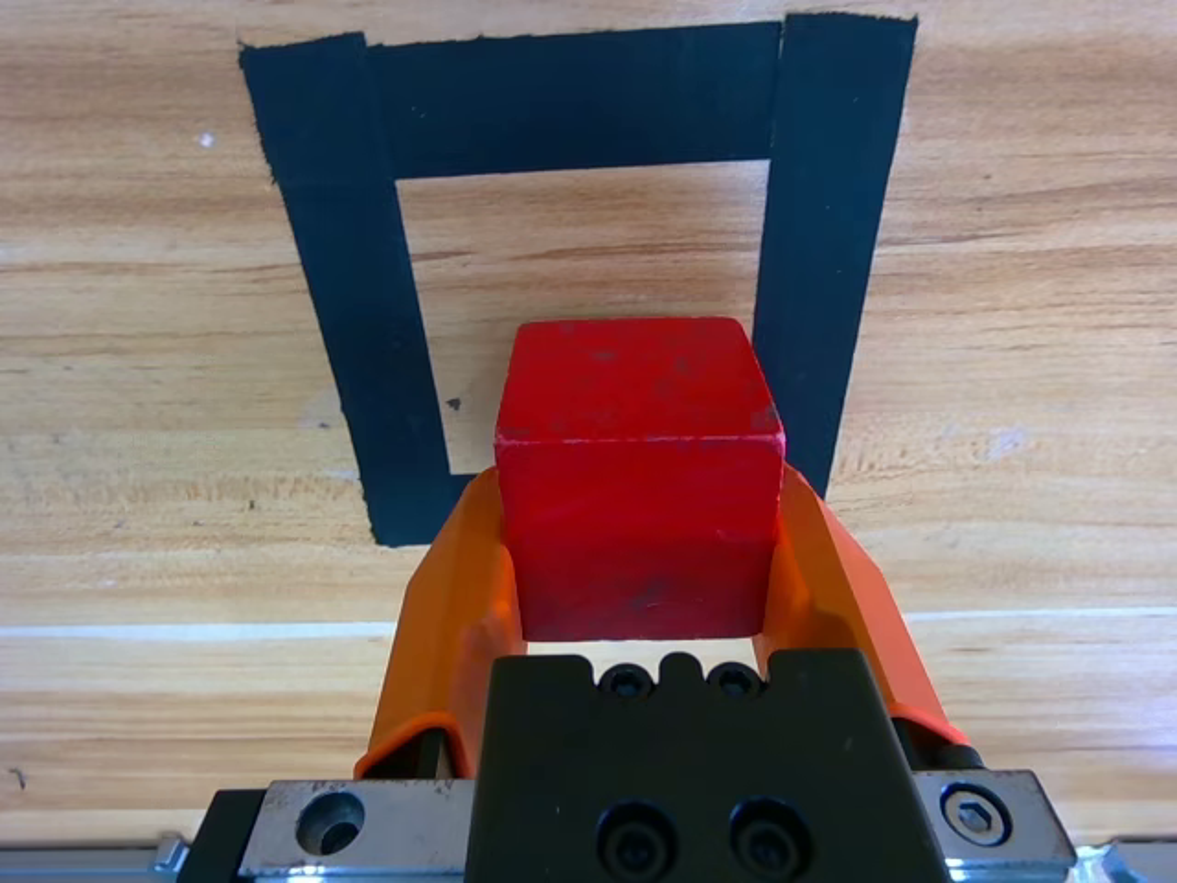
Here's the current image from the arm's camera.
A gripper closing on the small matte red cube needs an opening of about 39mm.
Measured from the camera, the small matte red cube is 98mm away.
